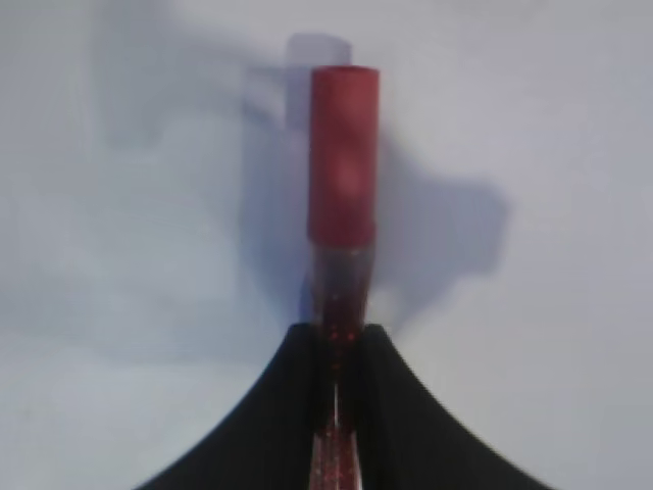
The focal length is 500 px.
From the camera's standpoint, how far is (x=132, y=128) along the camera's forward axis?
0.106m

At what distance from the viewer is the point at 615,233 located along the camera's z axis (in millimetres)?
127

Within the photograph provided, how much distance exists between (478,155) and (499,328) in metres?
0.050

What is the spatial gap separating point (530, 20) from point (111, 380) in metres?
0.131

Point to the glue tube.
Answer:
[344, 195]

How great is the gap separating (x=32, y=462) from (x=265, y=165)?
110 millimetres

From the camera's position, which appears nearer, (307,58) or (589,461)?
(307,58)

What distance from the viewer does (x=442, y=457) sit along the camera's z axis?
0.224 feet

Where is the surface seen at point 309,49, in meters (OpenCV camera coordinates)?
(-0.004, -0.036, 0.102)

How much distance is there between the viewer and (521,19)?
10.3cm

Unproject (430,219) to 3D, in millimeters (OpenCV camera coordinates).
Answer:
(25, -2, 121)

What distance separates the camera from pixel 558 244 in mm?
127

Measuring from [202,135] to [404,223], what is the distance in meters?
0.051

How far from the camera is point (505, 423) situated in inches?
6.00

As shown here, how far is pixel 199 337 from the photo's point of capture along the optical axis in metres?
0.129

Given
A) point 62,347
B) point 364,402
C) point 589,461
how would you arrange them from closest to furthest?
point 364,402 → point 62,347 → point 589,461

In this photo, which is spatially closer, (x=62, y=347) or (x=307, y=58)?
(x=307, y=58)

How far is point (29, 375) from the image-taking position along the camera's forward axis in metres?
0.130
